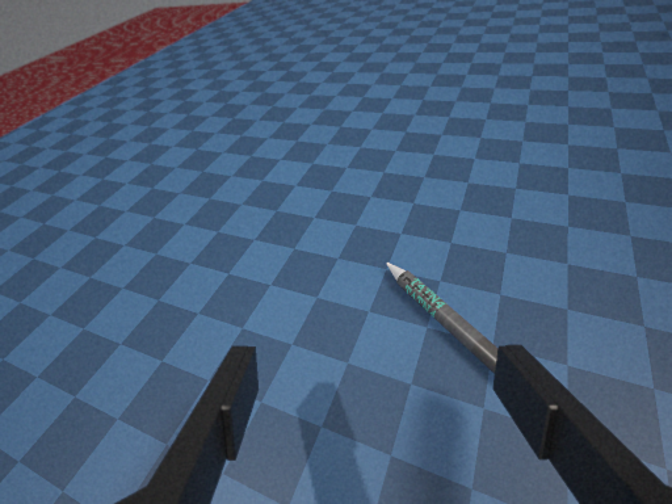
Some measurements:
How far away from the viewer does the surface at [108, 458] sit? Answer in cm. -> The camera is 14.3 cm from the surface at [108, 458].
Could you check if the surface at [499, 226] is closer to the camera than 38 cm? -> yes
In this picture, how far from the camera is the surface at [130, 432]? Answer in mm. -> The depth is 149 mm.
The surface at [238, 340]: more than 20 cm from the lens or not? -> no
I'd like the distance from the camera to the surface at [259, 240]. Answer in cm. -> 21.9 cm, roughly.
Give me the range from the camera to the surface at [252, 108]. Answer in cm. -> Depth: 35.3 cm.
